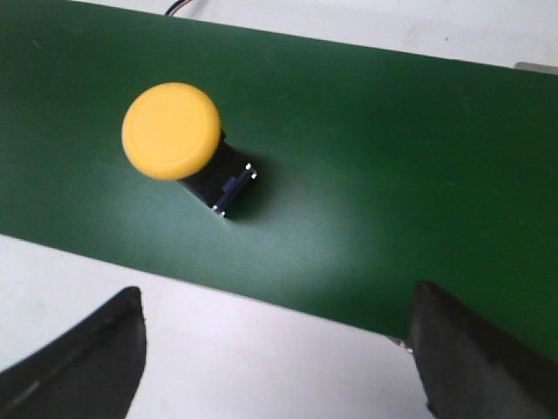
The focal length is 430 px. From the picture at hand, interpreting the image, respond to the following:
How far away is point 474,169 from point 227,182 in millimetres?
126

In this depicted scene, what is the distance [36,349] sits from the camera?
29.4cm

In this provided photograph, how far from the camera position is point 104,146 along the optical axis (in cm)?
24.5

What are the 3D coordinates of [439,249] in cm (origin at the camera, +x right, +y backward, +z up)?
(8.1, -21.4, -2.5)

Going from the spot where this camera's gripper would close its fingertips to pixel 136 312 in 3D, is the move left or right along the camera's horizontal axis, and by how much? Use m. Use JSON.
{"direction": "left", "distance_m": 0.037}

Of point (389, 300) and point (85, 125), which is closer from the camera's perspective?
point (389, 300)

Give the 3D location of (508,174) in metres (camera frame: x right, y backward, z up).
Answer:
(0.117, -0.218, 0.013)

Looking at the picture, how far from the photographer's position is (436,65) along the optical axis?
0.235m

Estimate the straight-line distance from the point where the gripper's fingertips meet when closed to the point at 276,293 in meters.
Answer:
0.102

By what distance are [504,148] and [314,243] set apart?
0.356ft

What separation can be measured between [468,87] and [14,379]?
23.3 centimetres

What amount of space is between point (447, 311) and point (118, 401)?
7.5 cm

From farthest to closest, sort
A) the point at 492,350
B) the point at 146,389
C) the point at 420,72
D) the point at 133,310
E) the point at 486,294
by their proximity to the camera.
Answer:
the point at 146,389
the point at 420,72
the point at 486,294
the point at 133,310
the point at 492,350

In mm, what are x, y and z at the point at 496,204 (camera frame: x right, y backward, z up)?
(110, -216, -3)

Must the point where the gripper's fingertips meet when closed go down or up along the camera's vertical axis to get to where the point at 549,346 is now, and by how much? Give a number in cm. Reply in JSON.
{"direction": "down", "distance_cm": 3.6}

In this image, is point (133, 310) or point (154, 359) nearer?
point (133, 310)

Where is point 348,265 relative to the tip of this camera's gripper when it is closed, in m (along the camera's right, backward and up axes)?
(0.034, -0.100, -0.002)

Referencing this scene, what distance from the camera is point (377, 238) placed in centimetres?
21.8

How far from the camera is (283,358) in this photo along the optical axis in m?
0.276

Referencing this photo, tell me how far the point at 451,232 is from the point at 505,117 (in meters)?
0.068

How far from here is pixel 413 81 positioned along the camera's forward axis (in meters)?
0.234

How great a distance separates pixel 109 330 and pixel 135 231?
0.147 meters

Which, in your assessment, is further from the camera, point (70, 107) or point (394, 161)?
point (70, 107)

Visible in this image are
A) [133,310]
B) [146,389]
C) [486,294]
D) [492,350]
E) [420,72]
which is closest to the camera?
[492,350]

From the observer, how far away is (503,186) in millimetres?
217

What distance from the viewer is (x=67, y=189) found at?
0.793 feet

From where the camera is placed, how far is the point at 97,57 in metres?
0.258
